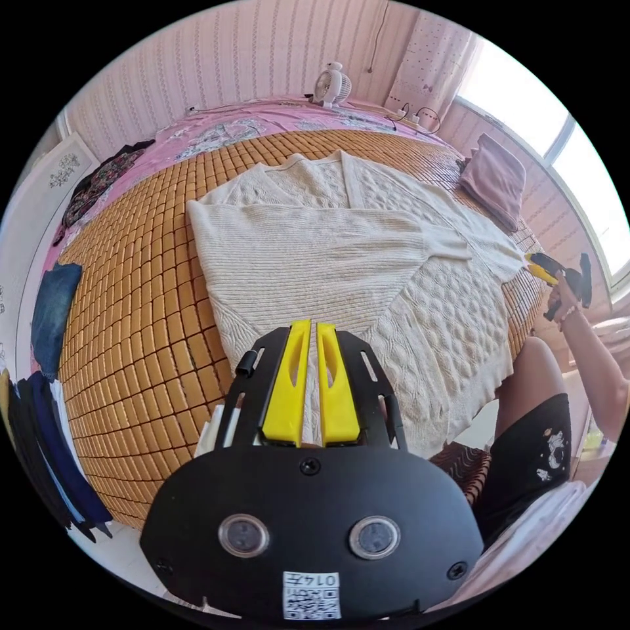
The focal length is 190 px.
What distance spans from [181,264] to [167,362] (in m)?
0.131

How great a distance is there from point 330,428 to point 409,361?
15.4 centimetres

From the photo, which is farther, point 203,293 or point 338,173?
point 338,173

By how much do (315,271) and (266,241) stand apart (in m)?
0.078

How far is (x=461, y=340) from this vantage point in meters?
0.198

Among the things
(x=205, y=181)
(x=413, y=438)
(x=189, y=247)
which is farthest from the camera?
(x=205, y=181)

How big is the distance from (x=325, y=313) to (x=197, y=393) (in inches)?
6.34

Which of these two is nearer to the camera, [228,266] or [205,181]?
[228,266]

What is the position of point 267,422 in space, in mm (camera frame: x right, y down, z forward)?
(-19, 38, 63)

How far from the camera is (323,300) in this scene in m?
0.195

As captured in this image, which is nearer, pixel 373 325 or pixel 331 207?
pixel 373 325

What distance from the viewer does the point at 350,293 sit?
20.0 cm

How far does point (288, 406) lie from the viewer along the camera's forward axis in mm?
69

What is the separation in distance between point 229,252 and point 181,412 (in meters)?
0.194

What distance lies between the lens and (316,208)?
250 mm

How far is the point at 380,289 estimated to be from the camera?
205 mm

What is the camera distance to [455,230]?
0.870 feet

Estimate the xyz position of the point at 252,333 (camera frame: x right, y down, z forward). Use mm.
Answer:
(-63, 12, 178)

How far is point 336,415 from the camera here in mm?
66

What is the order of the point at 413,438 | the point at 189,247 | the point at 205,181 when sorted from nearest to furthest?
the point at 413,438 < the point at 189,247 < the point at 205,181

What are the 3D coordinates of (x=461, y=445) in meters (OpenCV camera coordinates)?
(0.289, 0.245, 0.249)

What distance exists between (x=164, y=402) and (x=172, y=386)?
24mm

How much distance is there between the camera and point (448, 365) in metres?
0.187
